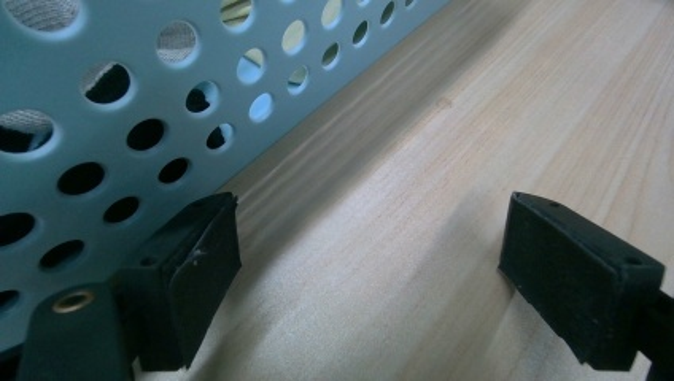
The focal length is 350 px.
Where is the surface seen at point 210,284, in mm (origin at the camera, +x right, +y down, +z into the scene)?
(-27, 20, 73)

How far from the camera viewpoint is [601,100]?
0.446ft

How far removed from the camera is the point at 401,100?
5.26 inches

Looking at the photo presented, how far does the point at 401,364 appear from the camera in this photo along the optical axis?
0.090 m

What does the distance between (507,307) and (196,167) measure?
9.3cm

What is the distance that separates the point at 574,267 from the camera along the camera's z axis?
0.068m

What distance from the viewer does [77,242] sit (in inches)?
3.13

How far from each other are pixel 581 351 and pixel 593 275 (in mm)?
17

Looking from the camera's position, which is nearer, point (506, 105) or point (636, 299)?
point (636, 299)

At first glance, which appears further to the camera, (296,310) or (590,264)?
(296,310)

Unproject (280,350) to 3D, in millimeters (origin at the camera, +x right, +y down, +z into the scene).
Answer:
(-15, 42, 91)

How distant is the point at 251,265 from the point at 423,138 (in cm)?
7.4

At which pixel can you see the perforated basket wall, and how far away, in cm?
(96,126), 6.4 cm

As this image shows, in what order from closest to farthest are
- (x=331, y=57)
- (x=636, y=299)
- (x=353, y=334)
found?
(x=636, y=299), (x=353, y=334), (x=331, y=57)

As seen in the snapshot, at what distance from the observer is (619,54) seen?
149 millimetres

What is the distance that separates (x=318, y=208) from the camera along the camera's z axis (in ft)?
0.363

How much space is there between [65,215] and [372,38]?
108mm

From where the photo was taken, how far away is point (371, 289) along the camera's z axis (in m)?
0.099
